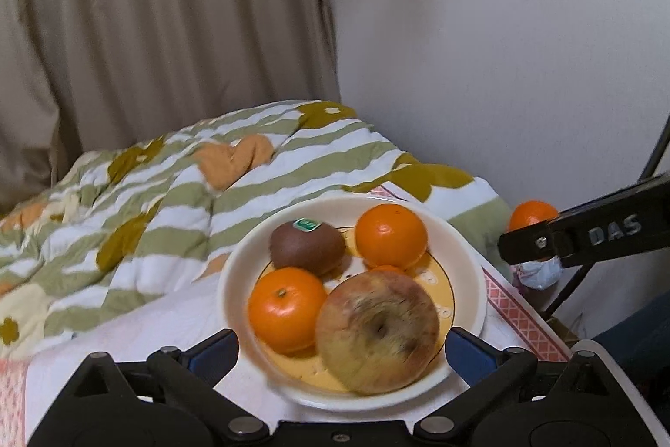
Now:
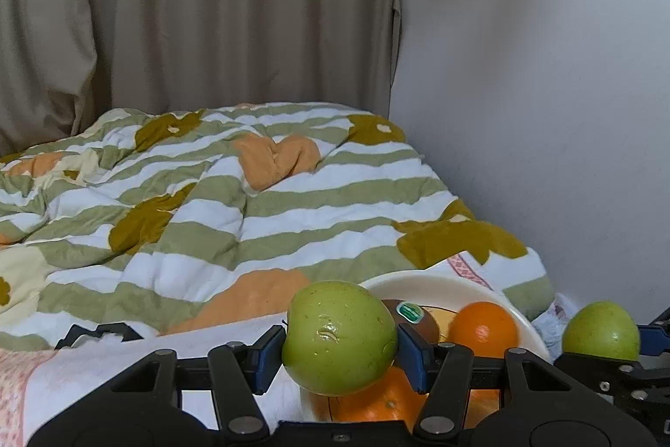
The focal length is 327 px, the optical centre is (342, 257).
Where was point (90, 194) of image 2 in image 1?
[75, 229]
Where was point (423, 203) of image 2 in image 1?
[374, 164]
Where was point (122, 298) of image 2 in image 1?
[110, 302]
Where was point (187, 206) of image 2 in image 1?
[157, 216]
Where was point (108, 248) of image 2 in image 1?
[97, 269]
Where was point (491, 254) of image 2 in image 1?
[434, 188]
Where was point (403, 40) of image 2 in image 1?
[336, 25]
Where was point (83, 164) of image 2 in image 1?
[66, 207]
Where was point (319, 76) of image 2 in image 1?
[267, 79]
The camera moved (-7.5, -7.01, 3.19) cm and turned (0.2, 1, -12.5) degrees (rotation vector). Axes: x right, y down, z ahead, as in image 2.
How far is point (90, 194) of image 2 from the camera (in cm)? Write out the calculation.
Same point in image 1: (75, 229)
Lens distortion: too large to triangulate
Depth ≈ 57.5 cm
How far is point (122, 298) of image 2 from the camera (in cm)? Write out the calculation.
Same point in image 1: (110, 302)
Lens distortion: too large to triangulate
Depth ≈ 40.5 cm
